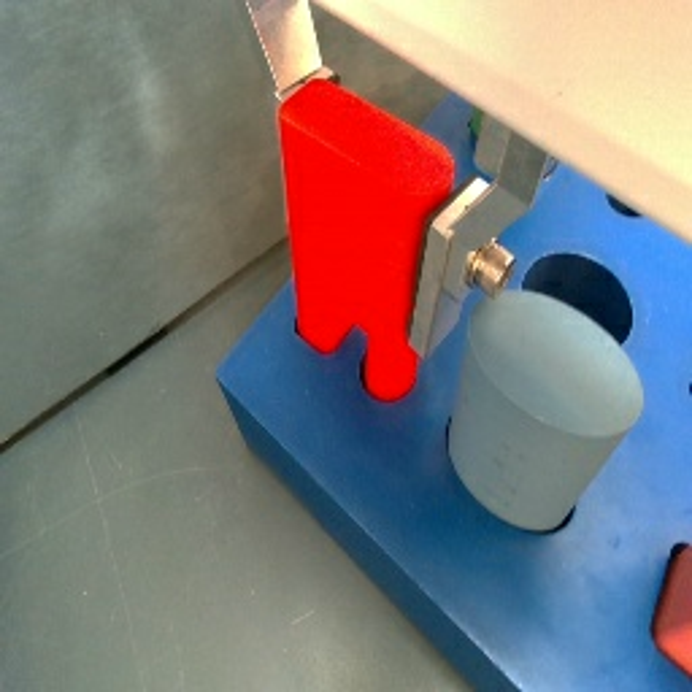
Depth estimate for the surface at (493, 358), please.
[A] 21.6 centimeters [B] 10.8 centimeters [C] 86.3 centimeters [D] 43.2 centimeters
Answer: B
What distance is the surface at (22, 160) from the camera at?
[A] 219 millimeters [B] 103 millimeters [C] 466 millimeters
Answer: A
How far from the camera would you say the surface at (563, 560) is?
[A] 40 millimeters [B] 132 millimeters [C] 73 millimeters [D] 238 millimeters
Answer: B
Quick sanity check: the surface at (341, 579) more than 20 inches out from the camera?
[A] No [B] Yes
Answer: A
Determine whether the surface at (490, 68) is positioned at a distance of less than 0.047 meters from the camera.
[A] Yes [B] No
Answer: B
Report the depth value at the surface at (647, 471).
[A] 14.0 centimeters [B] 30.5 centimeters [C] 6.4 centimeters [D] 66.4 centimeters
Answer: A
